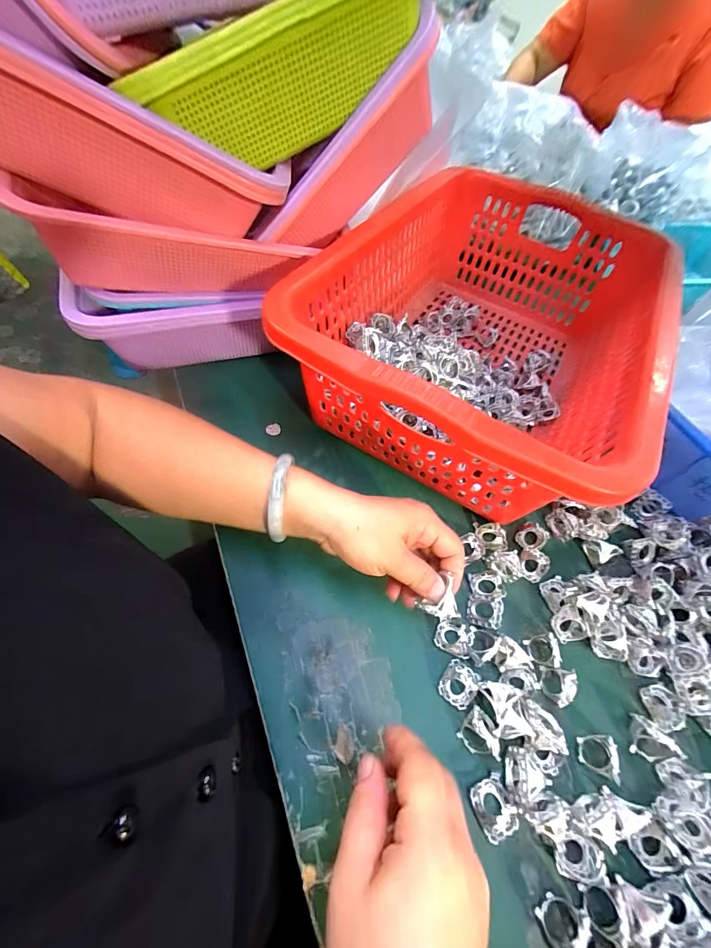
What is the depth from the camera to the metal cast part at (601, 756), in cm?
26.4
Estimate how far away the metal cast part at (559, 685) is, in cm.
28.6
